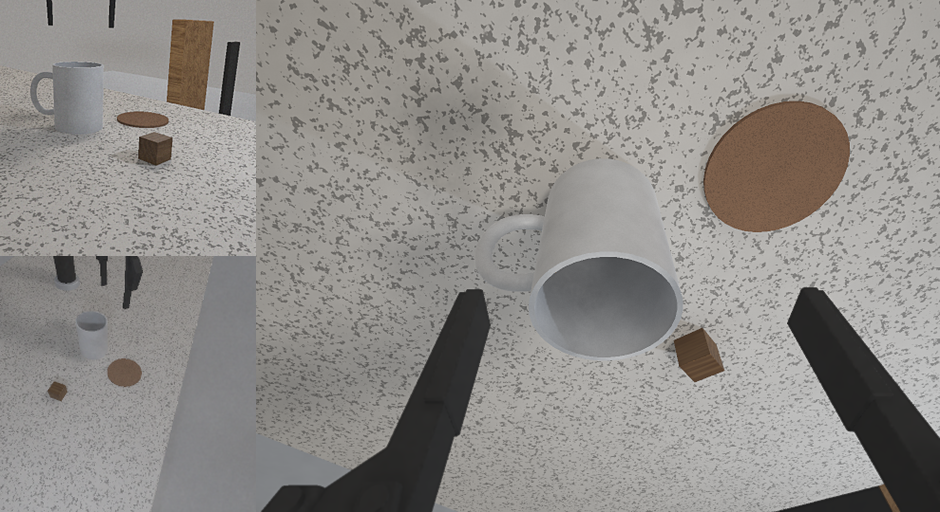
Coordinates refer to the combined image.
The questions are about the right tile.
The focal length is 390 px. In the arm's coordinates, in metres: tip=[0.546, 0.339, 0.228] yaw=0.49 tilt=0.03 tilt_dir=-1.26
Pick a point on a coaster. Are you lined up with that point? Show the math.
Coaster: pixel (775, 166)
Going straight down, the gripper lands at: (616, 127)
Gap right in the image ≈ 0.106 m
Gap up in the image ≈ -0.025 m
Image right, in the arm's axes = (cos(yaw), sin(yaw)) = (cos(0.49), sin(0.49)) = (0.882, 0.471)
Image up, in the arm's axes = (-sin(yaw), cos(yaw)) = (-0.471, 0.882)
Move = gap right · image right + gap up · image up = 0.106 · (0.882, 0.471) + (-0.025) · (-0.471, 0.882) = (0.105, 0.028) m
New position = tip + move = (0.546, 0.339) + (0.105, 0.028) = (0.651, 0.367) m
Distance to move = √(0.105² + 0.028²) = 0.109 m
Lined up (within 0.02 m)? 0.109 ≥ 0.02, so no
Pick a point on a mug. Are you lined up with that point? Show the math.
Mug: pixel (598, 288)
Going straight down, the gripper lands at: (616, 127)
Gap right in the image ≈ -0.012 m
Gap up in the image ≈ -0.097 m
Image right, in the arm's axes = (cos(yaw), sin(yaw)) = (cos(0.49), sin(0.49)) = (0.882, 0.471)
Image up, in the arm's axes = (-sin(yaw), cos(yaw)) = (-0.471, 0.882)
Move = gap right · image right + gap up · image up = -0.012 · (0.882, 0.471) + (-0.097) · (-0.471, 0.882) = (0.035, -0.091) m
New position = tip + move = (0.546, 0.339) + (0.035, -0.091) = (0.581, 0.248) m
Distance to move = √(0.035² + (-0.091)²) = 0.097 m
Lined up (within 0.02 m)? 0.097 ≥ 0.02, so no
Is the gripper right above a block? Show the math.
Block: pixel (697, 356)
Going straight down, the gripper lands at: (616, 127)
Gap right in the image ≈ 0.076 m
Gap up in the image ≈ -0.193 m
Image right, in the arm's axes = (cos(yaw), sin(yaw)) = (cos(0.49), sin(0.49)) = (0.882, 0.471)
Image up, in the arm's axes = (-sin(yaw), cos(yaw)) = (-0.471, 0.882)
Move = gap right · image right + gap up · image up = 0.076 · (0.882, 0.471) + (-0.193) · (-0.471, 0.882) = (0.158, -0.134) m
New position = tip + move = (0.546, 0.339) + (0.158, -0.134) = (0.704, 0.205) m
Distance to move = √(0.158² + (-0.134)²) = 0.207 m
Lined up (within 0.02 m)? 0.207 ≥ 0.02, so no
